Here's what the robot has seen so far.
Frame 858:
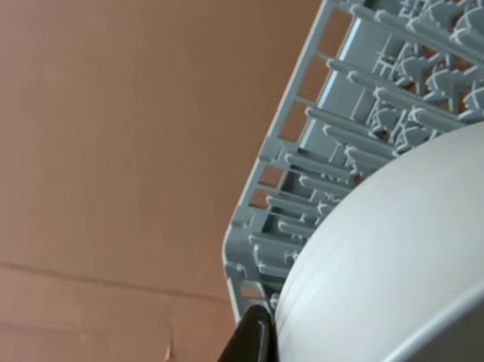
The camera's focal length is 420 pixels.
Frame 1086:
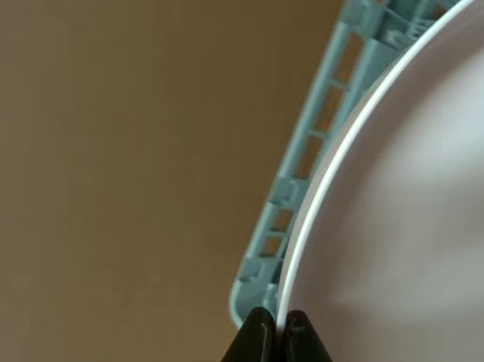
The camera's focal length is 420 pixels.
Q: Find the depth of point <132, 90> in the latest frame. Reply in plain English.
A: Maybe 40.7 centimetres.
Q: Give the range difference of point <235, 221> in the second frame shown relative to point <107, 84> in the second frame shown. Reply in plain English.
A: Roughly 10.5 centimetres farther from the camera.
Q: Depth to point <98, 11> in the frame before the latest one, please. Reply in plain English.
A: I'd estimate 48.4 centimetres.
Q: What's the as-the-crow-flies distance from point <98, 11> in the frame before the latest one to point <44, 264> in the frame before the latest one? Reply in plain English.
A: It's about 31.6 centimetres.
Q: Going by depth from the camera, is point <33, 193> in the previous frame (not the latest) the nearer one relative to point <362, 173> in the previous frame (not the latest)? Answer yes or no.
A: no
